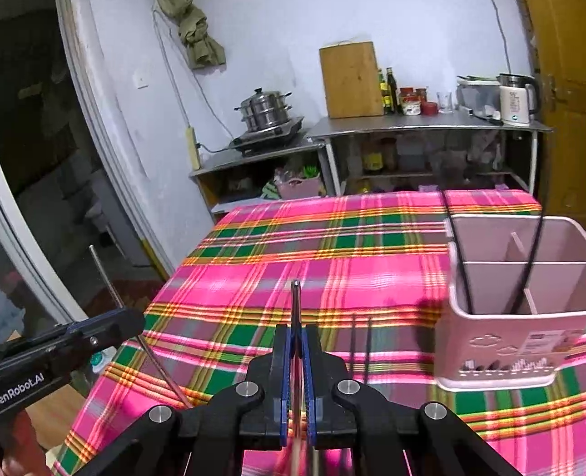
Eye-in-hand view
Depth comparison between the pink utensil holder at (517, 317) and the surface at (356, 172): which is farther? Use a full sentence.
Of the pink utensil holder at (517, 317) and the surface at (356, 172), the more remote from the camera is the surface at (356, 172).
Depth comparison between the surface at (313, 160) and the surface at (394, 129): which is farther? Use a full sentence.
Of the surface at (313, 160) and the surface at (394, 129), the more remote from the camera is the surface at (313, 160).
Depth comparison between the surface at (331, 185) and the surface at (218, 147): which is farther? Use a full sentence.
Of the surface at (331, 185) and the surface at (218, 147), the more remote from the camera is the surface at (218, 147).
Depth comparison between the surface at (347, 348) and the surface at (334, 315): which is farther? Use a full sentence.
Of the surface at (347, 348) and the surface at (334, 315), the more remote from the camera is the surface at (334, 315).
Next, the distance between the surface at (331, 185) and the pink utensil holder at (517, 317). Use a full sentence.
The Euclidean distance from the surface at (331, 185) to the pink utensil holder at (517, 317) measures 1.217 m.
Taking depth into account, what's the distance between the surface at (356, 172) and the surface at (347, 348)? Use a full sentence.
distance from the surface at (356, 172) to the surface at (347, 348) is roughly 1.388 m
